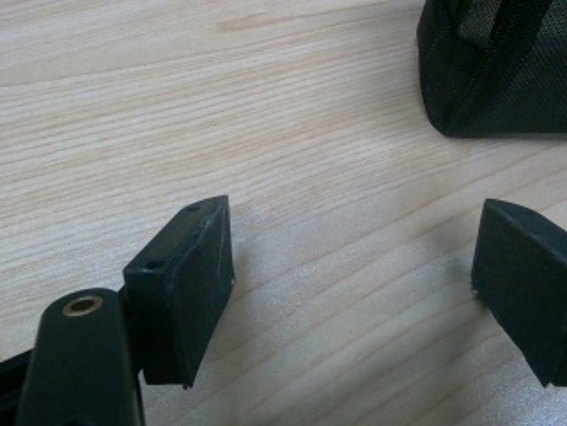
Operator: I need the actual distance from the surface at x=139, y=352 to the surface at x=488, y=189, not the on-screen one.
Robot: 4.1 inches
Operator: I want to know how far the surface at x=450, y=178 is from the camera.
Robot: 4.6 inches
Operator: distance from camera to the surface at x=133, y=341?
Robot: 2.6 inches
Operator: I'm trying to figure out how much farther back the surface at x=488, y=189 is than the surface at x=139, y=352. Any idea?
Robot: 1.8 inches
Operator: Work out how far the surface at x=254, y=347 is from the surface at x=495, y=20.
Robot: 4.0 inches
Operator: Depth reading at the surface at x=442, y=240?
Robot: 4.3 inches
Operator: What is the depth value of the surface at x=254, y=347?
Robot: 3.9 inches
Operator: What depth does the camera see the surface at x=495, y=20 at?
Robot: 3.6 inches
